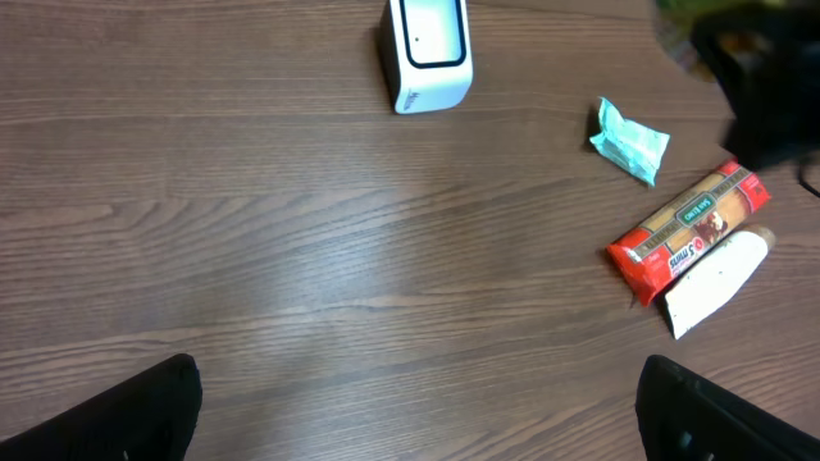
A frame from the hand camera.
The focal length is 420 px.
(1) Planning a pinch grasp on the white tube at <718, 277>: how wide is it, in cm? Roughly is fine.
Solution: approximately 7 cm
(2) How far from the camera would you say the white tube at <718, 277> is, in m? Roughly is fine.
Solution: approximately 0.56 m
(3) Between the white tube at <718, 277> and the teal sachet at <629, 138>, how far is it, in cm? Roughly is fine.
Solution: approximately 22 cm
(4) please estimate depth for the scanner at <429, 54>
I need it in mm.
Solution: approximately 449 mm
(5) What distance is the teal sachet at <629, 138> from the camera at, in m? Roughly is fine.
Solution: approximately 0.57 m
